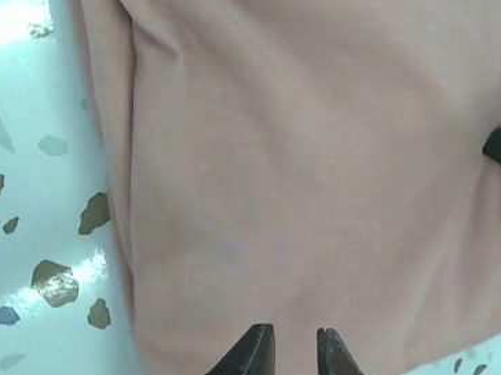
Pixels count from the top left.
<question>How far does the hand need to go straight ahead to be even with the cloth at 304,76?
Options: 17 cm | 11 cm</question>
<answer>11 cm</answer>
